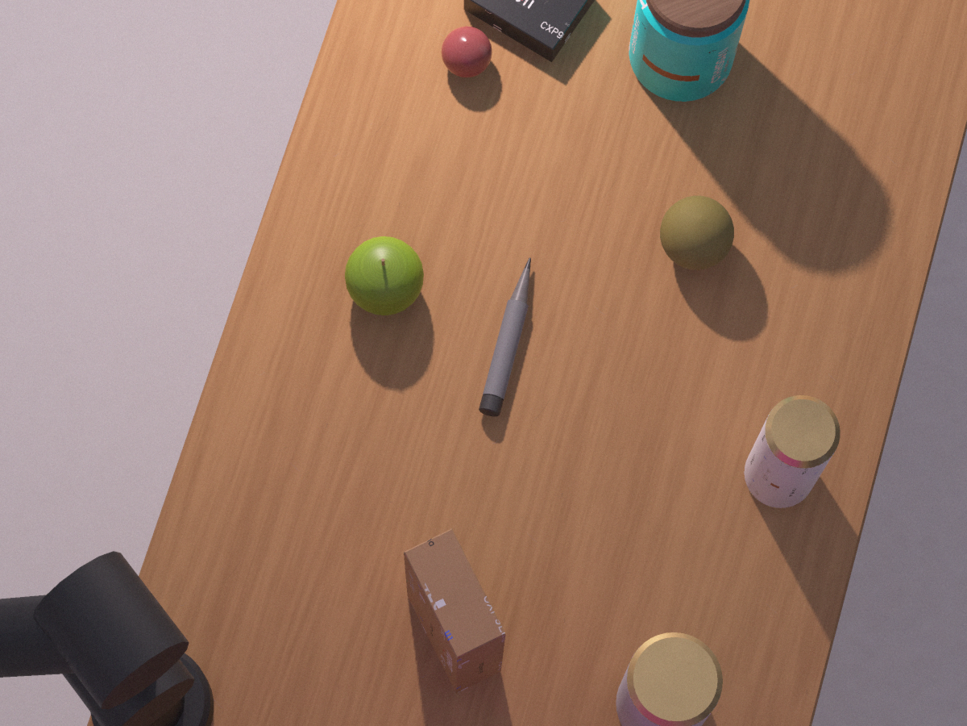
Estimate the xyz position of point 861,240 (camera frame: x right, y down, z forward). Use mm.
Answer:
(293, -95, 1886)

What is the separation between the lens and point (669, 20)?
1.791 metres

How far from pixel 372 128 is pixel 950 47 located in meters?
0.465

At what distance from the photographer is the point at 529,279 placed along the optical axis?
1.864 m

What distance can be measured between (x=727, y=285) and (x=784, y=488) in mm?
190

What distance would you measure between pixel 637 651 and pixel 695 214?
352 millimetres

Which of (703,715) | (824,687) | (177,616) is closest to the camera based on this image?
(703,715)

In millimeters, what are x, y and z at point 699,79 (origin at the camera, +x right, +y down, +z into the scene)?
(166, -218, 1870)

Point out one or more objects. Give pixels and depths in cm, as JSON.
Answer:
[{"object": "ball", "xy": [466, 52], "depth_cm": 188.5}]

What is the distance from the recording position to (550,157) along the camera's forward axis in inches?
74.89

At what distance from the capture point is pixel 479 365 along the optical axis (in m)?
1.854

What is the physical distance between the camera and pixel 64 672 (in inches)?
59.25

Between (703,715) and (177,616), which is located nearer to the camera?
(703,715)

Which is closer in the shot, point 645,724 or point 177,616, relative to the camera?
point 645,724

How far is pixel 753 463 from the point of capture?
5.823ft

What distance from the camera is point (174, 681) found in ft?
5.144

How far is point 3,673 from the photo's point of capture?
1.533 metres

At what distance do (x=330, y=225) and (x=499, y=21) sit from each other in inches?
8.30
